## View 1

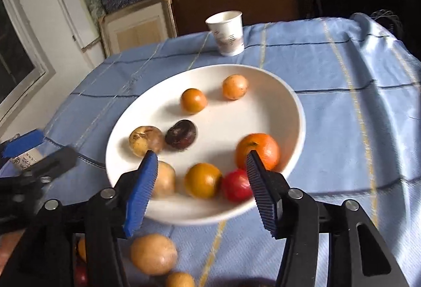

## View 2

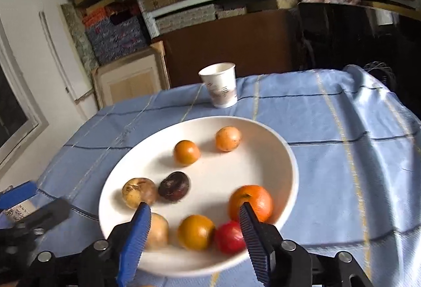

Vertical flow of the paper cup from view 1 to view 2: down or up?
down
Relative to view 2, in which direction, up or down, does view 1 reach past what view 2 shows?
down
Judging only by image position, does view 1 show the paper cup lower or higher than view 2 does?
higher
